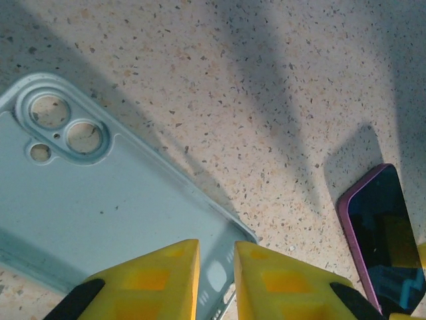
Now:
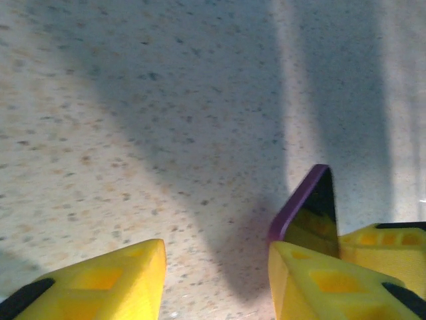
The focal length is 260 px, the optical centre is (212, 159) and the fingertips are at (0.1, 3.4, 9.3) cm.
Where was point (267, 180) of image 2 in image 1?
[362, 158]
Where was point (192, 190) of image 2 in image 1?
[310, 154]
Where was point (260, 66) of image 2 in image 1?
[361, 64]
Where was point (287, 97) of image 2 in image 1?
[380, 91]
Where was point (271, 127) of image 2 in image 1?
[368, 115]
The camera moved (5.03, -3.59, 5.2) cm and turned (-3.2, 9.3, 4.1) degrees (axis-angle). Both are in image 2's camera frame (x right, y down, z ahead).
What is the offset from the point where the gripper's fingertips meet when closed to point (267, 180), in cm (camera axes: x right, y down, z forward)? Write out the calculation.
In image 1: (362, 158)
Lens distortion: small
Without the rotation = (362, 158) rotated by (3.2, -9.3, -4.1) degrees = (310, 136)
Shift in y = 136 − 180 = -44 px
Pixels from centre = 136 − 159 = -23 px
Depth = (focal length × move down − pixels from centre × move ahead) ÷ shift = (260 × (-3.59) − (-23) × 5.2) ÷ (-44) = (-933.4 − (-119.6)) ÷ (-44) = -813.8 ÷ (-44) = 18.5 cm
Right of the camera = (x − centre x) × depth ÷ focal length = (267 − 212) × 18.5 ÷ 260 = 3.9 cm
Down from the camera = (y − centre y) × depth ÷ focal length = (180 − 159) × 18.5 ÷ 260 = 1.5 cm
From the fingertips = (right, down, depth) − fingertips = (3.9, 1.5, 18.5) − (0.1, 3.4, 9.3) = (3.8, -1.9, 9.2) cm
Would closing now pinch that exact spot? no
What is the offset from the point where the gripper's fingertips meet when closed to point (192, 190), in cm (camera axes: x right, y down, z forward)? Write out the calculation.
In image 1: (310, 154)
Lens distortion: small
Without the rotation = (310, 154) rotated by (3.2, -9.3, -4.1) degrees = (263, 135)
Shift in x = 263 − 192 = 71 px
Pixels from centre = 263 − 212 = 51 px
Depth = (focal length × move right − pixels from centre × move ahead) ÷ shift = (260 × 5.03 − 51 × 5.2) ÷ 71 = (1307.8 − 265.2) ÷ 71 = 1042.6 ÷ 71 = 14.7 cm
Right of the camera = (x − centre x) × depth ÷ focal length = (192 − 212) × 14.7 ÷ 260 = -1.1 cm
Down from the camera = (y − centre y) × depth ÷ focal length = (190 − 159) × 14.7 ÷ 260 = 1.8 cm
From the fingertips = (right, down, depth) − fingertips = (-1.1, 1.8, 14.7) − (0.1, 3.4, 9.3) = (-1.2, -1.6, 5.4) cm
Would closing now pinch that exact spot? no
